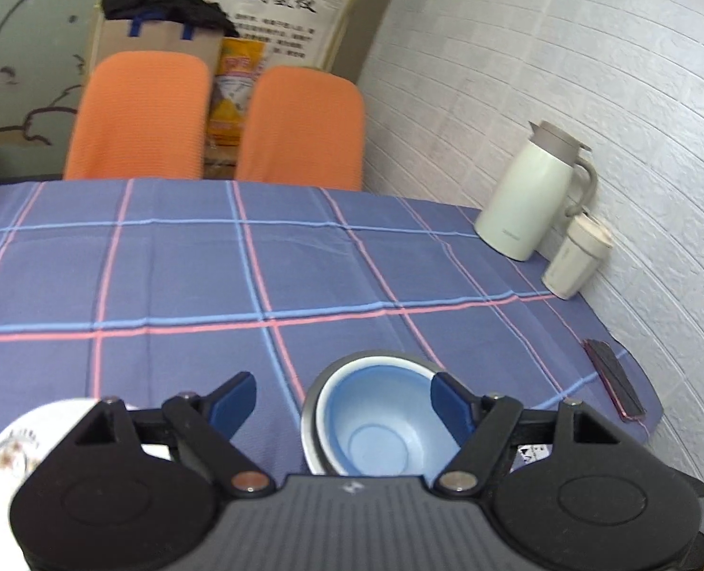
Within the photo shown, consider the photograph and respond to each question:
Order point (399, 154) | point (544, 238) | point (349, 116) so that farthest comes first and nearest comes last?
point (399, 154) > point (349, 116) > point (544, 238)

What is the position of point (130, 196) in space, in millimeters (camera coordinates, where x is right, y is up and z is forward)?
(-289, 118, 386)

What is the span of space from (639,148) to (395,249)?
1.645ft

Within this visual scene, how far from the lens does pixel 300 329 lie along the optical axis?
318 mm

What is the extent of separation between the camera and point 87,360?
211 mm

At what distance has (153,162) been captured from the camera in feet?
2.40

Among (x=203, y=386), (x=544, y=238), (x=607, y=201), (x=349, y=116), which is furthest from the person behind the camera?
(x=349, y=116)

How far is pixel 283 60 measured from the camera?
114.2 centimetres

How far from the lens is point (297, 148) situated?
925 millimetres

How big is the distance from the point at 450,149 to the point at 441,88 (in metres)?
0.20

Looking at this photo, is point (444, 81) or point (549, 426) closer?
point (549, 426)

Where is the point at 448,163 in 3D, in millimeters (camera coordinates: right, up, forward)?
(260, 332, 901)

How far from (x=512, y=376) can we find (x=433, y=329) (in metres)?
0.11

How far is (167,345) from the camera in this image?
0.25 metres

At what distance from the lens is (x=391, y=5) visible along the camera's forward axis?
106.0 cm

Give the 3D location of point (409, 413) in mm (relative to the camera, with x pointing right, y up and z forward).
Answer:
(44, -99, 259)

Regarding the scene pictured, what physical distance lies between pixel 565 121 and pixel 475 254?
37.1 centimetres

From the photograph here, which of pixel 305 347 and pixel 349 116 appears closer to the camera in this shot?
pixel 305 347

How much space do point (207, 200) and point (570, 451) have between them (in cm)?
47.1

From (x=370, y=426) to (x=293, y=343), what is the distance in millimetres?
98

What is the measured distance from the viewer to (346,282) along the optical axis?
15.47 inches

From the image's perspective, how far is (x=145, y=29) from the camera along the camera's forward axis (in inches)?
28.17

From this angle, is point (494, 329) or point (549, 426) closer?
point (549, 426)
